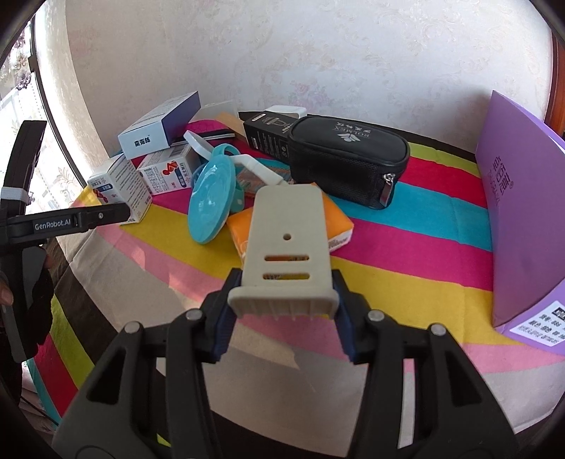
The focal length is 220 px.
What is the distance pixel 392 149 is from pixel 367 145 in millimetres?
21

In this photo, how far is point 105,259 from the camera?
16.2cm

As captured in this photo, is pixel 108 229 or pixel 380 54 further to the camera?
pixel 380 54

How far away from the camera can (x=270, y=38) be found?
27.2 cm

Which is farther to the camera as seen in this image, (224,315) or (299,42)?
(299,42)

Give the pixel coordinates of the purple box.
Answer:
[523, 219]

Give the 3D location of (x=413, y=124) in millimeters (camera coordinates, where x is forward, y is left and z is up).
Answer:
(286, -207, 154)

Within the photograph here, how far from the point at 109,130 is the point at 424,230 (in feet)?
1.680

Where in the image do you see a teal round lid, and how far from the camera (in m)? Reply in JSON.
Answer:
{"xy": [212, 201], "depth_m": 0.150}

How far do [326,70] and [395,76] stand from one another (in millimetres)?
112

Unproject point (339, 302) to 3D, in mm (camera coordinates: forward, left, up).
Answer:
(89, -23, -36)

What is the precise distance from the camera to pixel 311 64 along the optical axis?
0.288m

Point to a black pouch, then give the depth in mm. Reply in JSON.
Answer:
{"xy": [346, 159], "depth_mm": 147}

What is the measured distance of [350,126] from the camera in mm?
168

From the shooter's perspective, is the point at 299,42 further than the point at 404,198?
Yes

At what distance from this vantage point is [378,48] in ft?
0.738

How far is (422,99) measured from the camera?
0.816 ft

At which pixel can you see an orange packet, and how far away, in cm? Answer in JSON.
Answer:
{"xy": [335, 226], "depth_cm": 13.5}

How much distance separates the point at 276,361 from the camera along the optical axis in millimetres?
104

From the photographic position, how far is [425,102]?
0.818 ft

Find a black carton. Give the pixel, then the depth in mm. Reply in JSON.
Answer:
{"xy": [268, 136], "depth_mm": 217}

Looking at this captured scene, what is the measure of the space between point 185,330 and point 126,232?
181 millimetres

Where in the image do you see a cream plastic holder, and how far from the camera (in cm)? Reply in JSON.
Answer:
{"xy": [288, 243], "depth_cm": 11.9}
